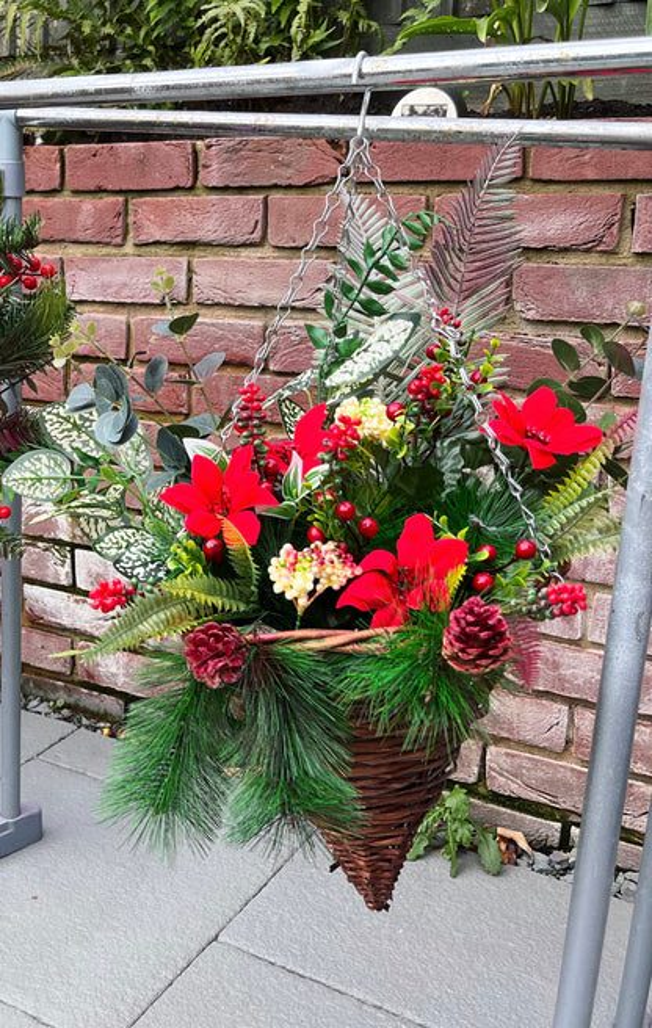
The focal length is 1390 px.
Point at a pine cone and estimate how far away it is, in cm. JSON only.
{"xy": [477, 637], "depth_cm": 106.7}
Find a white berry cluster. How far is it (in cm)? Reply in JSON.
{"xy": [311, 571], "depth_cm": 115.5}
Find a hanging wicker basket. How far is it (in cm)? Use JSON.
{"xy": [380, 782], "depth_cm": 121.2}
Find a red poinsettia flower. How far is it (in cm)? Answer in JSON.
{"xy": [406, 575], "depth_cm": 116.3}
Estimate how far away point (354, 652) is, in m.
1.138
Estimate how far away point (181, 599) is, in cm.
117.2
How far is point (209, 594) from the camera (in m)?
1.153
